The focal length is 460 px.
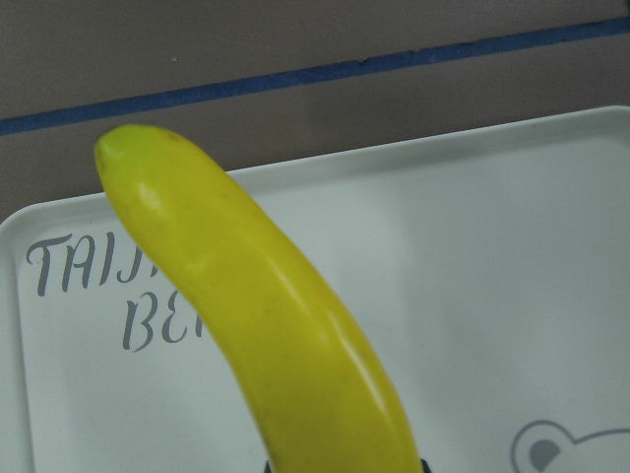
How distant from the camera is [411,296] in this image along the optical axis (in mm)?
246

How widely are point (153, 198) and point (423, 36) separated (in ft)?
0.648

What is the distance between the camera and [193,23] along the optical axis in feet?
0.892

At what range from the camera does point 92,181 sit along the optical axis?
26.1 centimetres

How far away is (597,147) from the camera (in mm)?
253

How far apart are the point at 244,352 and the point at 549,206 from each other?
195mm

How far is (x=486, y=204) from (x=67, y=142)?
24.0 cm

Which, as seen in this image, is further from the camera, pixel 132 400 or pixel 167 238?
pixel 132 400

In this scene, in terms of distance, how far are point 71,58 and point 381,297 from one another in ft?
0.750

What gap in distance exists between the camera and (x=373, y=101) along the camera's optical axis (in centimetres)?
26.2

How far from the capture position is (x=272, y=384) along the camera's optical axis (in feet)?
0.428

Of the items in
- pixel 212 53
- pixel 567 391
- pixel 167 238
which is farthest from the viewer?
pixel 212 53

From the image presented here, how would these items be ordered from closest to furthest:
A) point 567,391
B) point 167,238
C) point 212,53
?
point 167,238
point 567,391
point 212,53

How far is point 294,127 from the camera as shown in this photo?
0.261m

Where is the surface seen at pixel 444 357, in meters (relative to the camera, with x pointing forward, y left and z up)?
(0.241, -0.068, -0.062)

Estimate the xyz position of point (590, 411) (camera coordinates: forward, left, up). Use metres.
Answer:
(0.234, -0.141, -0.089)

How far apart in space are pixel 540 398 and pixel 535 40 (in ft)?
0.654

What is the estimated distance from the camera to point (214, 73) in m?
0.267

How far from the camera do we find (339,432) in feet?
0.409

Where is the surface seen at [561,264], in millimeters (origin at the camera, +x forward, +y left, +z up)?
(245, -132, -14)

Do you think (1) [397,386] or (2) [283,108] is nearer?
(1) [397,386]

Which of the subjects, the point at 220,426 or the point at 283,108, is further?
the point at 283,108

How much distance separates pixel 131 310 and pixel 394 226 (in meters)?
0.150
